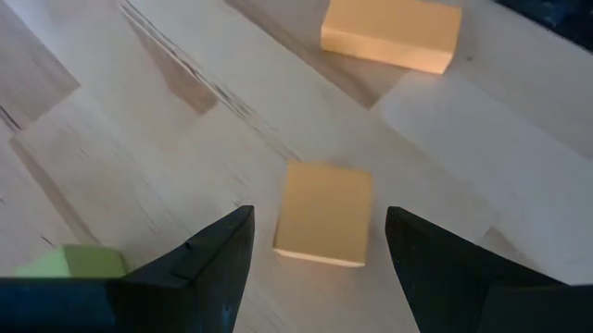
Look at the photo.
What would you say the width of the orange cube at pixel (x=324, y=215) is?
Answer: 2.9 cm
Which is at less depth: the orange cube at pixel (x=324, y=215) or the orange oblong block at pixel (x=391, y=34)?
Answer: The orange cube
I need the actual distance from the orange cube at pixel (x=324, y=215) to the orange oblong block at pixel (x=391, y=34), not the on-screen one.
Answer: 9.2 cm
